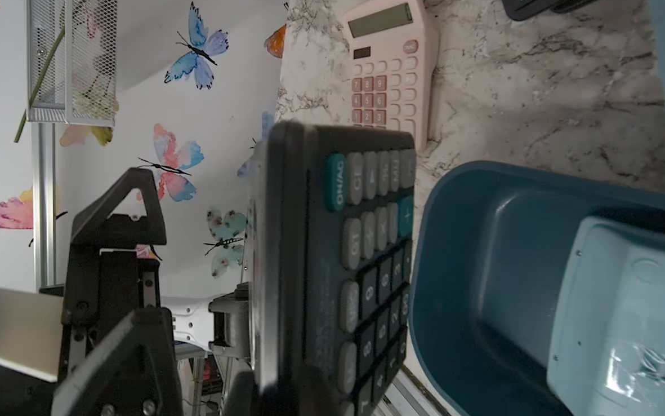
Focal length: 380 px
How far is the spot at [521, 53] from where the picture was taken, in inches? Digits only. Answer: 12.5
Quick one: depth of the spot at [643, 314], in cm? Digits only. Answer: 23.4
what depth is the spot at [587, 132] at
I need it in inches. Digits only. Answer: 11.1
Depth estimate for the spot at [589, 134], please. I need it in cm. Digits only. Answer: 28.2
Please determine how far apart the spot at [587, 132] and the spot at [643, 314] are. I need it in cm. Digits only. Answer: 11.1
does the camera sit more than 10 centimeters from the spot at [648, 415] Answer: yes
